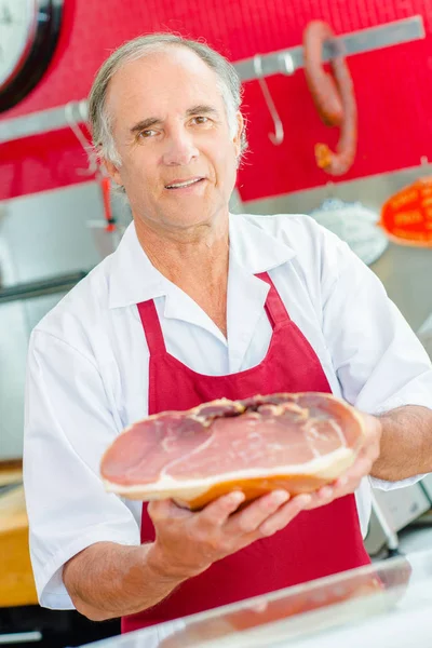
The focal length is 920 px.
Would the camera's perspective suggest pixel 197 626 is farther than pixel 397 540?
No

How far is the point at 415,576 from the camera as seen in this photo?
1018 mm

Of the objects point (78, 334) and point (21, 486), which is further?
point (21, 486)

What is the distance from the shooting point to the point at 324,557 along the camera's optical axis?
5.26ft

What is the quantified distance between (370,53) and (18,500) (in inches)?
68.4

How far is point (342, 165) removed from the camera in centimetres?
285

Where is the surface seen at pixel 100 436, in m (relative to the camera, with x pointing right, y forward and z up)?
(-0.19, 1.55, -0.19)

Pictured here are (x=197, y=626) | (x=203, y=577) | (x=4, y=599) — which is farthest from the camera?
(x=4, y=599)

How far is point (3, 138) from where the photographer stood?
327cm

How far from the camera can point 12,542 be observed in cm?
242

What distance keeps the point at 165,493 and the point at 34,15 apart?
8.29 ft

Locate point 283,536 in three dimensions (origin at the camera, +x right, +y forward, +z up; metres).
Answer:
(0.12, 1.58, -0.36)

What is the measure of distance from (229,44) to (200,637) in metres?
2.40

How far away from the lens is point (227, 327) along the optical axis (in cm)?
166

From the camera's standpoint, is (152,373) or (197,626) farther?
(152,373)

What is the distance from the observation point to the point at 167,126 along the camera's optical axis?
5.08 feet

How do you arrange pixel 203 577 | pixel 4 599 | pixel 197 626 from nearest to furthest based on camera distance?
pixel 197 626, pixel 203 577, pixel 4 599

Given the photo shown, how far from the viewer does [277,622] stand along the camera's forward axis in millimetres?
974

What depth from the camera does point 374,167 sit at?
295cm

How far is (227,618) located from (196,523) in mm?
118

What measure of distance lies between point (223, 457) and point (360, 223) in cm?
199

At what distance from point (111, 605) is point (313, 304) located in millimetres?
658

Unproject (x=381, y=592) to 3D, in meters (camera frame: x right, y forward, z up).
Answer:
(0.18, 1.00, -0.29)
